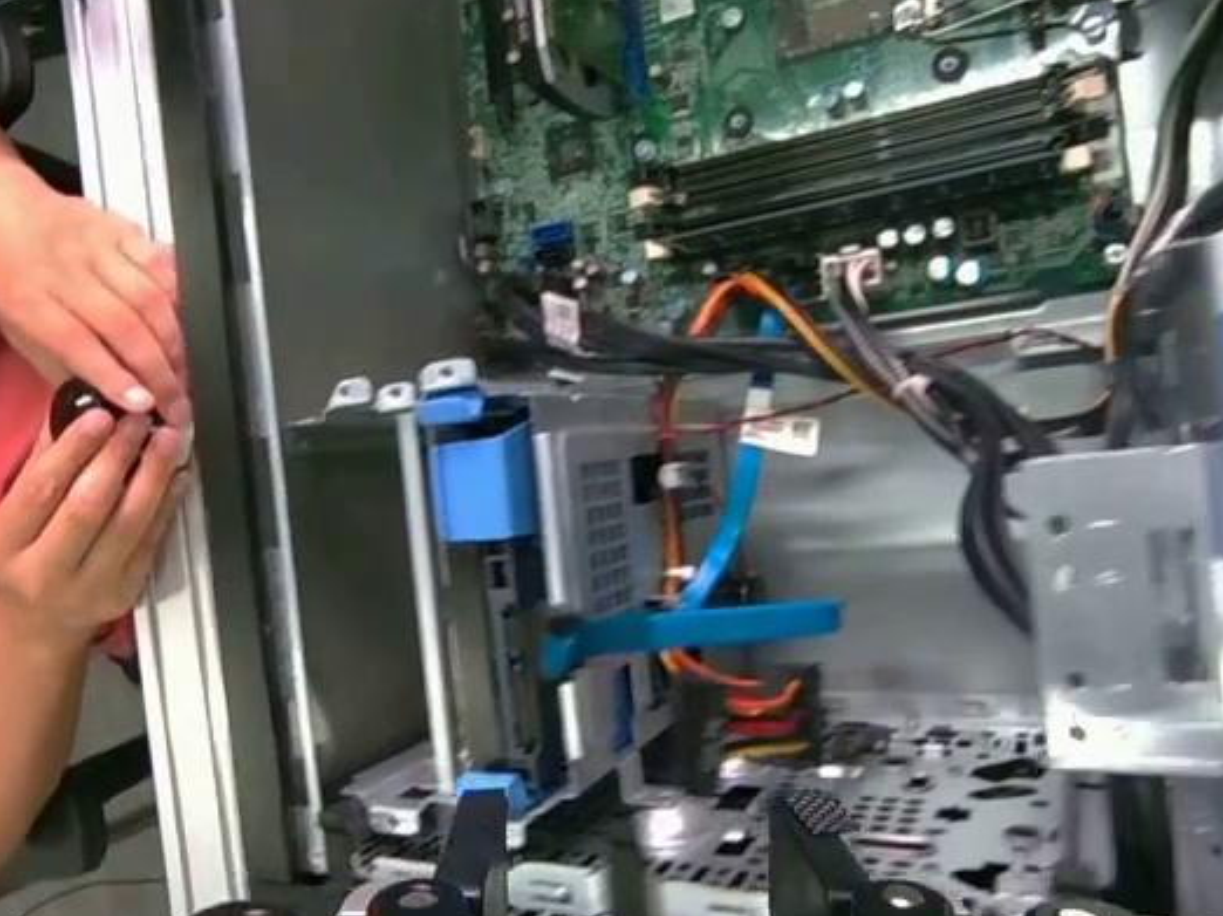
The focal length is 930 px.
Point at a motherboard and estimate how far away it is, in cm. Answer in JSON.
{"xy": [783, 85], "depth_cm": 34.3}
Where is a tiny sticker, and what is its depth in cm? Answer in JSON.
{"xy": [783, 434], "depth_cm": 30.6}
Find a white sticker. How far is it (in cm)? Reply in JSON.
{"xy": [558, 308], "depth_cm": 30.7}
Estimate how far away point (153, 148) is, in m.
0.536
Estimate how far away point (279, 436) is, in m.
0.270
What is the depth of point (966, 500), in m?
0.237
